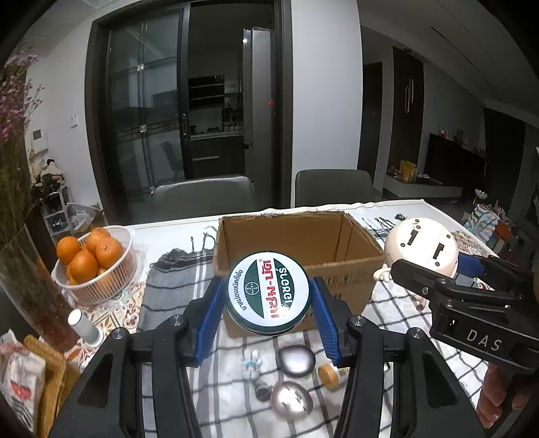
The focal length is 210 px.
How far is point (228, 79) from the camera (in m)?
2.653
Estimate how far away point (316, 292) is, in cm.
10.0
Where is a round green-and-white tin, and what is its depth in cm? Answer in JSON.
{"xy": [268, 297], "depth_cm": 10.3}
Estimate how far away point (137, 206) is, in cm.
149.7
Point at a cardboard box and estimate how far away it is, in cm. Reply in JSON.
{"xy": [332, 247], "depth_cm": 40.9}
